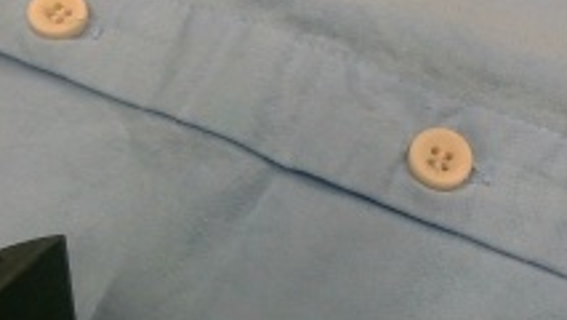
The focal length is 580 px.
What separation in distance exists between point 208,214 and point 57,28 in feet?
0.322

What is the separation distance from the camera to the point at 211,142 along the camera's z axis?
21.1cm

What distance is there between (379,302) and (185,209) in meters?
0.073

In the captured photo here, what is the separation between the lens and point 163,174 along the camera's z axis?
0.206 metres

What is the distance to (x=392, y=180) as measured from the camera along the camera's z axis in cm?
20.0

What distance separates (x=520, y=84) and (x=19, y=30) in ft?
0.636

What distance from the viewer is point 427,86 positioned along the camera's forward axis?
0.716 feet

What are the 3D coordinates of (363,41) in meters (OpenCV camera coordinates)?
(0.031, -0.045, 0.229)

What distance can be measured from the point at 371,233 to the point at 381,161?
0.027m

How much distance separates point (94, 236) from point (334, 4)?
128 mm

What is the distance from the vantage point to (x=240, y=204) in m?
0.200

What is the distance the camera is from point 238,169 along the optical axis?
0.675 feet

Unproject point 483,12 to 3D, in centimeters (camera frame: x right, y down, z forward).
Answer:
(8.0, -5.9, 23.5)

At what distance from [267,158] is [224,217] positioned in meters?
0.026

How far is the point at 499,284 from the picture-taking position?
0.598 ft

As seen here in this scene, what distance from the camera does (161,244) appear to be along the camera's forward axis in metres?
0.194

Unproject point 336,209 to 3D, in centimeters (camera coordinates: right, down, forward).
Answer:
(1.8, 1.7, 19.7)

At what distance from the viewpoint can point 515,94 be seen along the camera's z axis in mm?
216
